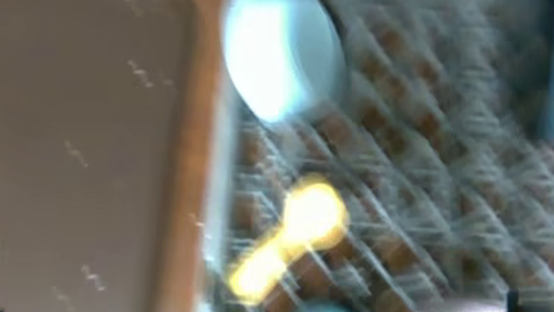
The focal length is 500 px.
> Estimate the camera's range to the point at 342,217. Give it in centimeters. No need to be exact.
46 cm, roughly.
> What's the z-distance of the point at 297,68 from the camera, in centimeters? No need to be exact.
I'd estimate 39 cm.
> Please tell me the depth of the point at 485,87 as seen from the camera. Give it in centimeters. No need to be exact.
Somewhere near 50 cm.
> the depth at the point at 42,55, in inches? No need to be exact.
Roughly 19 in.
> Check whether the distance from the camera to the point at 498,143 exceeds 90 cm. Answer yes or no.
No
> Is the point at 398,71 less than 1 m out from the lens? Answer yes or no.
Yes
